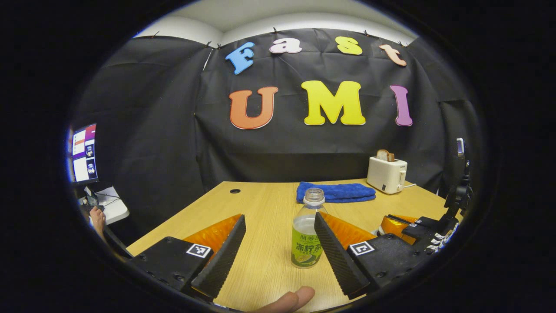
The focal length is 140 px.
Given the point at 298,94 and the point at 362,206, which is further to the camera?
the point at 298,94

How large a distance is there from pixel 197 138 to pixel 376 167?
990mm

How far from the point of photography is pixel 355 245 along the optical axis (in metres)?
0.07

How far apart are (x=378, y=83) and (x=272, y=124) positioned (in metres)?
0.73

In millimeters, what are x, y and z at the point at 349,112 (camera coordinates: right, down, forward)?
(374, -271, 615)

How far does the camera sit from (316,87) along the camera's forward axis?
0.63 m

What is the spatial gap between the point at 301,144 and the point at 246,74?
60.5cm

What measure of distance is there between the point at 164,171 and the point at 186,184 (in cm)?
16.5

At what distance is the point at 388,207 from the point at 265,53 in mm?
1152

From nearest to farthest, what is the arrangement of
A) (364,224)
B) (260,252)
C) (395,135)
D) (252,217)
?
(260,252) < (364,224) < (252,217) < (395,135)

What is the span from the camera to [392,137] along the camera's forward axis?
0.60m

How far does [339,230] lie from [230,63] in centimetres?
111.6

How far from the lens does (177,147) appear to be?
644 mm

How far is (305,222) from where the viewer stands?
15.4 cm

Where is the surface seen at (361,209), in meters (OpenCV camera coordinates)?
(0.273, 0.189, 0.363)

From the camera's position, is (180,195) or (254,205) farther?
(180,195)

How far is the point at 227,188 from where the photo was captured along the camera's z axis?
61.3cm

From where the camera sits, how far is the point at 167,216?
0.54 meters

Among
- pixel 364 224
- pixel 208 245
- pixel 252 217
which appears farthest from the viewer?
pixel 252 217

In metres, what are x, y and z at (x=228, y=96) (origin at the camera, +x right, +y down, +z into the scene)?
(-0.295, -0.425, 0.723)

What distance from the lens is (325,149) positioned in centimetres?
65.9

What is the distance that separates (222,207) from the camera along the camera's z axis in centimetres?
42.9

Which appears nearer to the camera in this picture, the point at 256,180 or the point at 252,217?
the point at 252,217
